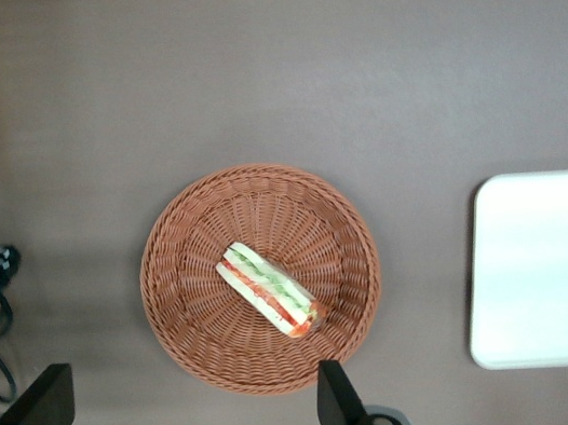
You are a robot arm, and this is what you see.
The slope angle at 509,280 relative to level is 1 degree.
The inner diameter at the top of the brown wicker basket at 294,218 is 27.3 cm.
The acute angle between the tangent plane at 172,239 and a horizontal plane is 58 degrees.
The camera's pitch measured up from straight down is 8 degrees.
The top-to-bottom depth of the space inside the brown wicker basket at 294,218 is 4.4 cm.
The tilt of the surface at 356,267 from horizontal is 59 degrees.
